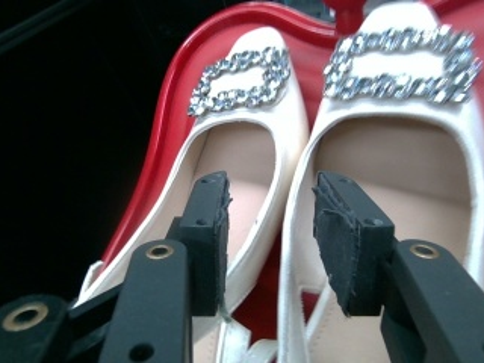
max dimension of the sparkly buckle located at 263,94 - 2 inches
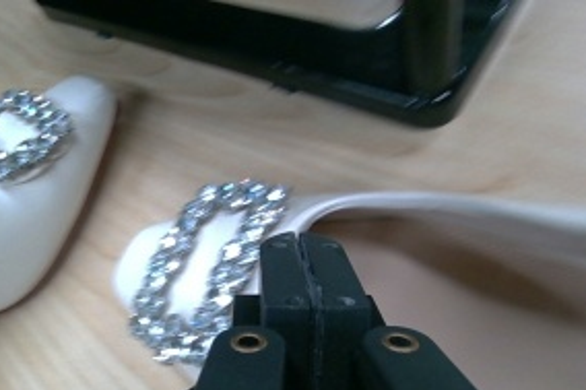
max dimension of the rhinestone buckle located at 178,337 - 3 inches
